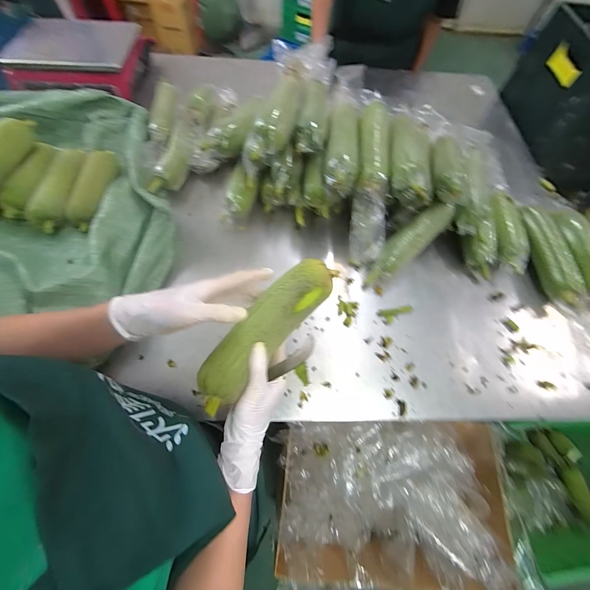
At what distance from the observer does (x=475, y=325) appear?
0.54 meters

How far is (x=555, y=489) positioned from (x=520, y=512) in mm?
316

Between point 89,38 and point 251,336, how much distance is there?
991mm

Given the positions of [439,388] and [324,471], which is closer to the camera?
[439,388]

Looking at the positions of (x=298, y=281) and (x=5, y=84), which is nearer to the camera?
(x=298, y=281)

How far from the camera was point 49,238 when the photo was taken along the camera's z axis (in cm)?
57.0

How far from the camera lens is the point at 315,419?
45.6cm

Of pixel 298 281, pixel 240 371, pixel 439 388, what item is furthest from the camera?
pixel 439 388

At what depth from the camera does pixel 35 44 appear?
2.348 feet

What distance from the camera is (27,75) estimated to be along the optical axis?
0.70 metres

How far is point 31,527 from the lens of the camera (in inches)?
6.27

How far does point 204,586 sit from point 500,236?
0.73 m

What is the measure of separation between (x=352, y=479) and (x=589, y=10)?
1434 mm

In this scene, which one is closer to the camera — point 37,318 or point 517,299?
point 37,318

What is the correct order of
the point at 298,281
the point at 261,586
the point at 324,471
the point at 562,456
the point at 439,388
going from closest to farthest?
the point at 298,281, the point at 439,388, the point at 324,471, the point at 261,586, the point at 562,456

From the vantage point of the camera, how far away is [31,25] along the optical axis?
72.0 centimetres

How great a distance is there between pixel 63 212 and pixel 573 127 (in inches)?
48.38

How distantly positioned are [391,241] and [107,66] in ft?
2.70

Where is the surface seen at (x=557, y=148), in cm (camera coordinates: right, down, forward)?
(73.8, -41.2, 75.8)

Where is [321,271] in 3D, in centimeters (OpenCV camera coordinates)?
(3.3, -2.9, 34.0)

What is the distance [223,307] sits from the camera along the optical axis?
289 millimetres

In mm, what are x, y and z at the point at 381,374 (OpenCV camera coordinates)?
(157, 145, 491)

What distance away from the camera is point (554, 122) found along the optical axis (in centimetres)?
72.9
